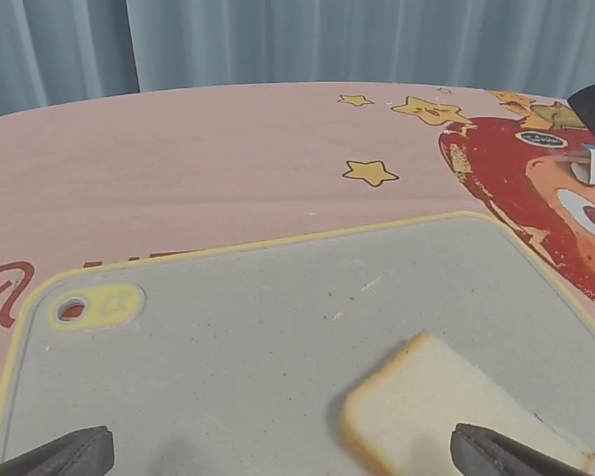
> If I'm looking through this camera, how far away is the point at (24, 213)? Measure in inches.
8.1 in
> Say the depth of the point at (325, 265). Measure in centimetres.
17.2 cm
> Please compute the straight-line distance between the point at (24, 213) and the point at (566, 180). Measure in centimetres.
40.8 cm
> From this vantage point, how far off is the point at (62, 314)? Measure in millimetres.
143 mm
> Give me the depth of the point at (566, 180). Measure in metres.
0.264 m
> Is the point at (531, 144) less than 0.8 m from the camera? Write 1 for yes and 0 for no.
1
